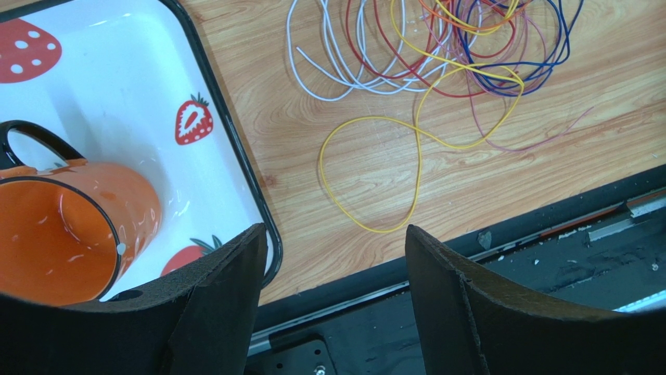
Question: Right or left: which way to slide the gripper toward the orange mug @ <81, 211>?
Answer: left

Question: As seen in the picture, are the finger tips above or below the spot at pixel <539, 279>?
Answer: above

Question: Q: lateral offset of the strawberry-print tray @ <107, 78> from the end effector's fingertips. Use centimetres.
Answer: 18.2 cm to the left

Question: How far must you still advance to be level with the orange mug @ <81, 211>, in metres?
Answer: 0.079 m

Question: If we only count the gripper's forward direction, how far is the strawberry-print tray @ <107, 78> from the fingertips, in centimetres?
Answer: 15.3 cm

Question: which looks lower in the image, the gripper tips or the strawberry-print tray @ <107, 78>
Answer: the gripper tips

